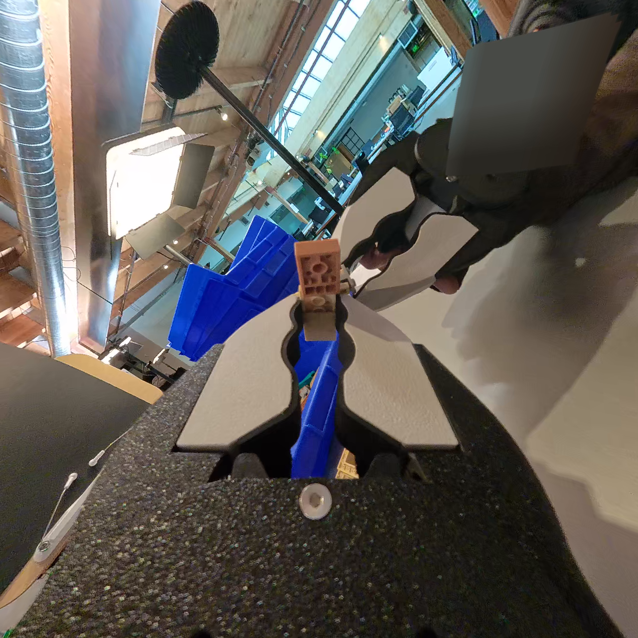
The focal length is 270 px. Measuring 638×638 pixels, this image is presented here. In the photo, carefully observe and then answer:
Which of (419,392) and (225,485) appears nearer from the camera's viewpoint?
(225,485)

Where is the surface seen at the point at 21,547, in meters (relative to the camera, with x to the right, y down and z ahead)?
(-0.410, 0.314, 0.368)

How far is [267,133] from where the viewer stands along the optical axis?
1388mm

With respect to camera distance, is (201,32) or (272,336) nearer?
(272,336)

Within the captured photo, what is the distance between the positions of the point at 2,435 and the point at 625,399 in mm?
746

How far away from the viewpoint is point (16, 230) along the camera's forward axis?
2.801 meters

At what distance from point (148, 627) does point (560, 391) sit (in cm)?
20.9

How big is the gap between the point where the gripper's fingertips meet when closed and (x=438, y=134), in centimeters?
13.6

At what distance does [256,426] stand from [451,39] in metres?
6.302

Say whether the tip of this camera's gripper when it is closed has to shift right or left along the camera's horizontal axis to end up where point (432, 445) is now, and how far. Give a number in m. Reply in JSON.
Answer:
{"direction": "right", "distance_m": 0.027}

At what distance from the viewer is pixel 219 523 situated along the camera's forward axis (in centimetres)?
4.7

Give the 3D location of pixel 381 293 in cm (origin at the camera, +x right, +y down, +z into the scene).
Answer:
(3.6, -1.5, 15.3)

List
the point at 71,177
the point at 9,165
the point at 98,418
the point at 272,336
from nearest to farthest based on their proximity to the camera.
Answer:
the point at 272,336 < the point at 98,418 < the point at 9,165 < the point at 71,177

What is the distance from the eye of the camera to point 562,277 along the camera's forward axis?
21.1 cm

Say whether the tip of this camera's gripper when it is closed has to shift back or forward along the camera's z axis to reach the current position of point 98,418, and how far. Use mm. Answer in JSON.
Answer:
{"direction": "forward", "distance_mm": 351}

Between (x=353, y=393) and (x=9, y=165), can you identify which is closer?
(x=353, y=393)

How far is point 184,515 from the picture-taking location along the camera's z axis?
0.048 metres

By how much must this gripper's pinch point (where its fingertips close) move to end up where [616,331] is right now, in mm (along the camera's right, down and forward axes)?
(177, 17, 15)

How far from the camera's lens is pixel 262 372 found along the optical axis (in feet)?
0.273

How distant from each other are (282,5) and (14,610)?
27.106 feet

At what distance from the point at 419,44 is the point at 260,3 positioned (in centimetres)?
295.2

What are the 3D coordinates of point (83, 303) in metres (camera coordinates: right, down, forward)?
(-3.827, -0.251, 4.351)

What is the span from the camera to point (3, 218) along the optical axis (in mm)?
2737

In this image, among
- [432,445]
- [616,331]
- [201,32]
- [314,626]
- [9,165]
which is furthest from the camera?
[9,165]

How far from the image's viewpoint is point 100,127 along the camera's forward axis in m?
2.145

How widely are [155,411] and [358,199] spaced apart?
15.3 centimetres

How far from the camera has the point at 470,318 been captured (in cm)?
25.9
